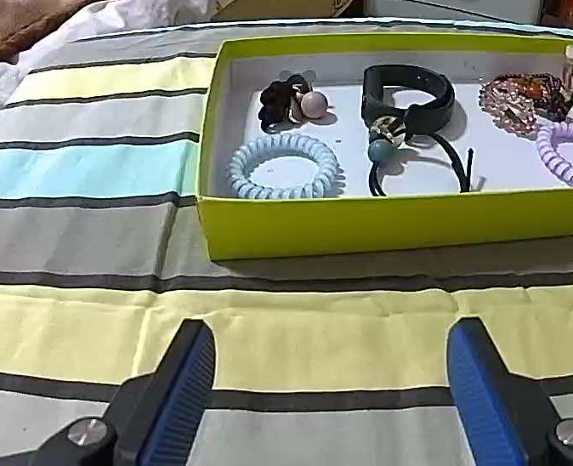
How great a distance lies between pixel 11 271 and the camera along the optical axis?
8.65 inches

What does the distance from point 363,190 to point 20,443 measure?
18.5 cm

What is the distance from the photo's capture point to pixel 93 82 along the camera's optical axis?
34.2cm

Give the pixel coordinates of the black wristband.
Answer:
[408,97]

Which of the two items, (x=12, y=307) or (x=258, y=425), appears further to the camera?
(x=12, y=307)

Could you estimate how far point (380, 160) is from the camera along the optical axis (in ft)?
0.824

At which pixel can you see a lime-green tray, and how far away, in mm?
(463,218), 206 mm

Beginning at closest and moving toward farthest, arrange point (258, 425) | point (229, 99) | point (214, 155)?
point (258, 425)
point (214, 155)
point (229, 99)

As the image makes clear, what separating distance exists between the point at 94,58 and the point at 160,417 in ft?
1.158

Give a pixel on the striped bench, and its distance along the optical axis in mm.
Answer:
(336, 315), 200 mm

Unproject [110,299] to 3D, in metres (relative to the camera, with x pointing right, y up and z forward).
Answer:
(-0.073, -0.028, 0.209)

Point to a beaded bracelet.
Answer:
(514, 102)

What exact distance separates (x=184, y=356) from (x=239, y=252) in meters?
0.114

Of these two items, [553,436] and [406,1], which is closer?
[553,436]

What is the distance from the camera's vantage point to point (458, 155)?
252 mm

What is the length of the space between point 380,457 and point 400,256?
0.296 ft

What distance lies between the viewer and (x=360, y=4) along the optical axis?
3.519 ft

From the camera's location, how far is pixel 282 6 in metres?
0.873

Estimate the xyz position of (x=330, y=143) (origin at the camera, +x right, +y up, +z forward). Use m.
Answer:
(0.023, 0.047, 0.274)

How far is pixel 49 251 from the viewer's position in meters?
0.228

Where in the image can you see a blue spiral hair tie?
(282, 167)

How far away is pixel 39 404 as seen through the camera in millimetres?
174
